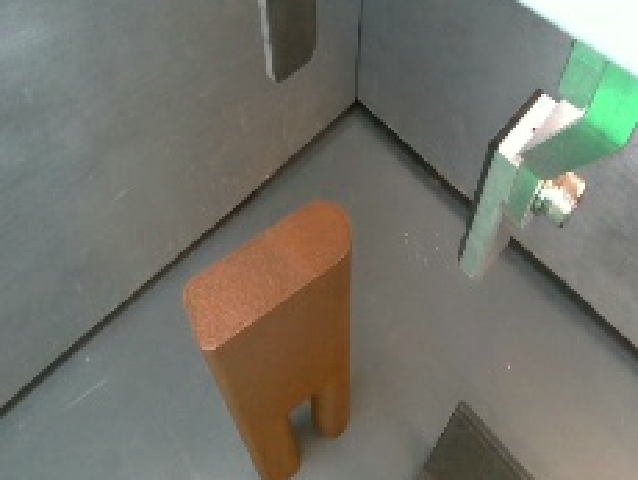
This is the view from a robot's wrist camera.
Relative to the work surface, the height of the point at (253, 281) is 148 mm.
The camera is 282 mm above the work surface.
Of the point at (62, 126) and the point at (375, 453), the point at (375, 453) is lower.
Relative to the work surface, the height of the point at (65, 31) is 112 mm.
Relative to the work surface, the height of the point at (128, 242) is 28 mm.
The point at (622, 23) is 244 mm above the work surface.
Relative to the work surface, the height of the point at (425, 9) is 66 mm.
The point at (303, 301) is 139 mm above the work surface.
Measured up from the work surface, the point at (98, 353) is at 0 mm.
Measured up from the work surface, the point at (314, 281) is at 145 mm.
